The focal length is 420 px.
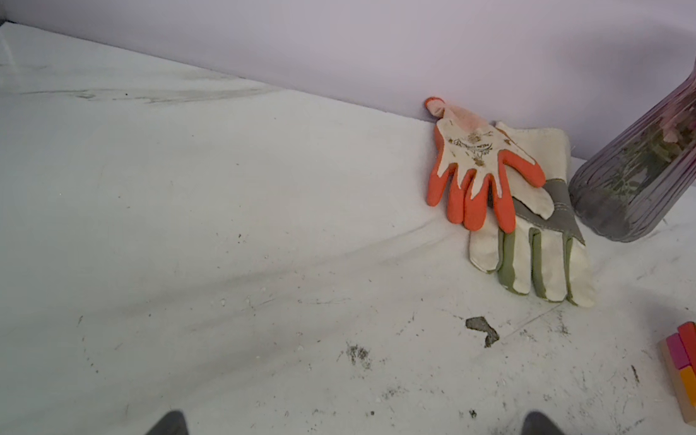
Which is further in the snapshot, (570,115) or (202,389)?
(570,115)

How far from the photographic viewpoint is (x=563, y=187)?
505mm

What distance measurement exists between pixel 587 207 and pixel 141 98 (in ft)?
1.703

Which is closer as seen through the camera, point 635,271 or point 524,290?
point 524,290

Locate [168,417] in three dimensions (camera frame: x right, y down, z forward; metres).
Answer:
(-0.039, 0.040, 0.096)

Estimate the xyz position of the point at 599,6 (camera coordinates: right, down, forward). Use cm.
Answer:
(28.9, -22.7, 47.1)

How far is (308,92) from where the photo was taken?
560 mm

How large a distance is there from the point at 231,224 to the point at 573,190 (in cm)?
40.6

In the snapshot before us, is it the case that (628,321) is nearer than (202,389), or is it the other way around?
(202,389)

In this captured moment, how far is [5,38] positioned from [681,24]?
0.762m

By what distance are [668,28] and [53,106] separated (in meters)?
0.680

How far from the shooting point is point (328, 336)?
0.349 m

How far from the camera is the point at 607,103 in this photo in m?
0.559

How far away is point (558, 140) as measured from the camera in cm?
54.8

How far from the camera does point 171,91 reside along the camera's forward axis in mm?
474

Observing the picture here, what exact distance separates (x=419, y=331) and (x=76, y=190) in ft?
1.038

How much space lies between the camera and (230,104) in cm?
48.5

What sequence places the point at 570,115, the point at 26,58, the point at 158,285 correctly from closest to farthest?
the point at 158,285 < the point at 26,58 < the point at 570,115

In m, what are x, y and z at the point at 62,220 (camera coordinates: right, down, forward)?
(-0.231, 0.001, 0.353)

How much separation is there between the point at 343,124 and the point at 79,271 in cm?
30.4

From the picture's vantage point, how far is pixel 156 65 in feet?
1.621

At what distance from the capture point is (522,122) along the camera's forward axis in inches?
23.05

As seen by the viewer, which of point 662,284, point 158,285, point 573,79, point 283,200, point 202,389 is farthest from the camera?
point 573,79
